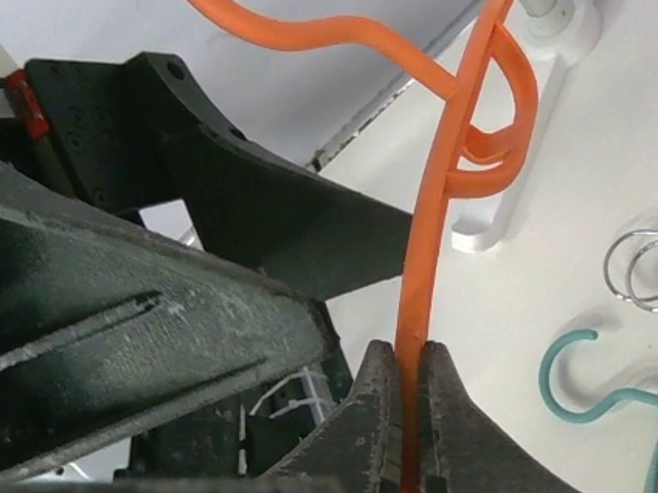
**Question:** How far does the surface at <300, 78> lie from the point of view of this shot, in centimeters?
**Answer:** 67.0

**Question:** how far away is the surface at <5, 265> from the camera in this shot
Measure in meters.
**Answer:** 0.147

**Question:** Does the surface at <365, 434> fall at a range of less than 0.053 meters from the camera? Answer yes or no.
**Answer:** no

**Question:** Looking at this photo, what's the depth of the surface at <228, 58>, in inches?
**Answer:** 25.0

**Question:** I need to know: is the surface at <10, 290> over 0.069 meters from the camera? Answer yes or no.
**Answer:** yes

